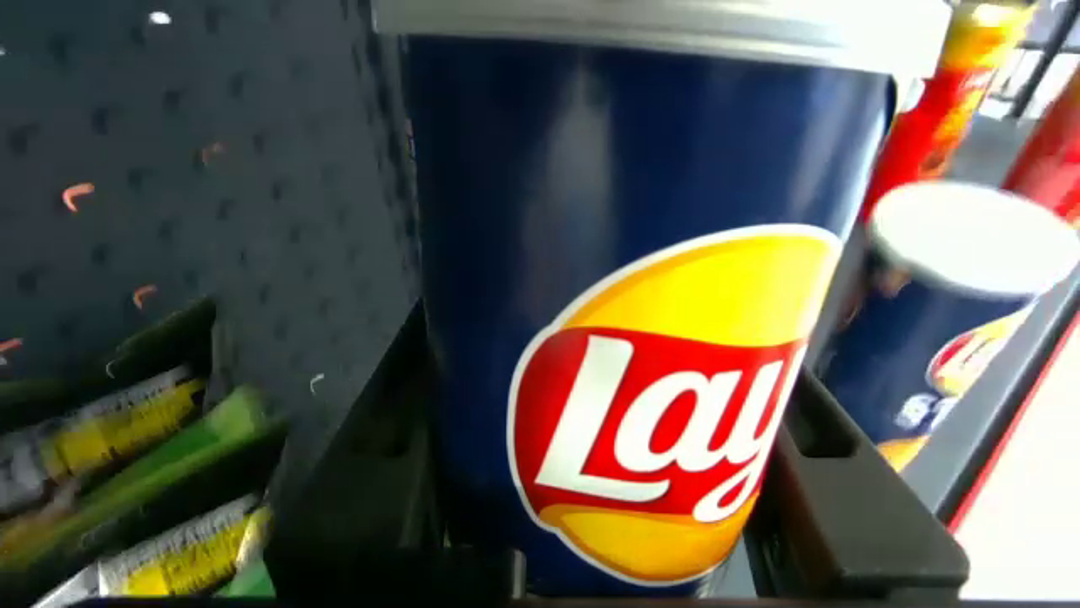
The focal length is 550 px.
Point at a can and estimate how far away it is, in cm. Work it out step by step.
Location: (976, 250)
Opposite edges: (872, 255), (992, 356)
Size in the image = √((992 - 872)² + (356 - 255)²) = 157 px
Physical size ≈ 6.6 cm
Distance from the camera = focal length × physical size / size in the image = 550 × 6.6 / 157 = 23.1 cm
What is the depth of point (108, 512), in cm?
18.9
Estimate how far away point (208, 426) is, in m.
0.218
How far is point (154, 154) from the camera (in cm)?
21.8
